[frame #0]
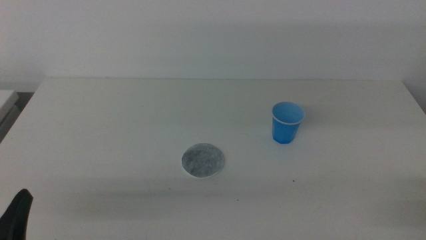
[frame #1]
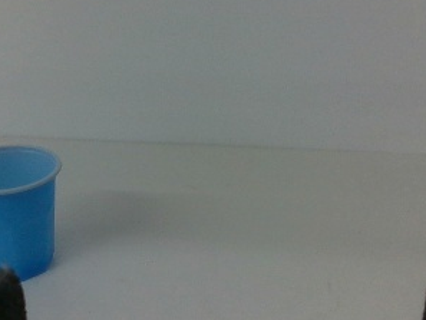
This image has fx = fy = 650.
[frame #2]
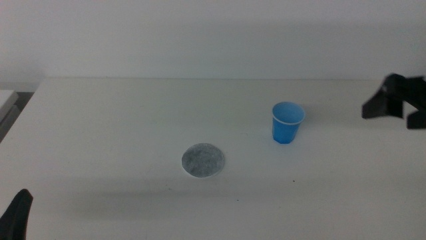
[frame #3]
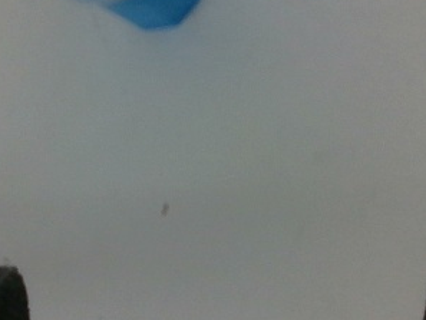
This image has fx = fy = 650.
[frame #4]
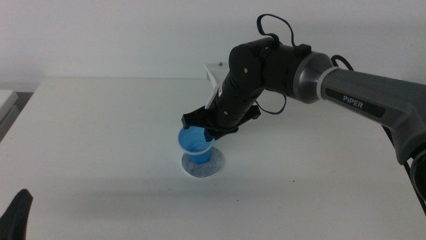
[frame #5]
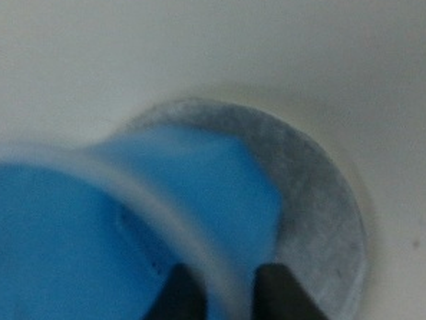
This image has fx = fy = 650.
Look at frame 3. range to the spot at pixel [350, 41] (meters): 0.331
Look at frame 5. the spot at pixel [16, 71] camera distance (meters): 0.198
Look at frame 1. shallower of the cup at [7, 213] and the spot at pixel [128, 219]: cup at [7, 213]
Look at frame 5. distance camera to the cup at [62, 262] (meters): 0.168
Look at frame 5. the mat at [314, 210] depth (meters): 0.183
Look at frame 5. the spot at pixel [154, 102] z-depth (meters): 0.191
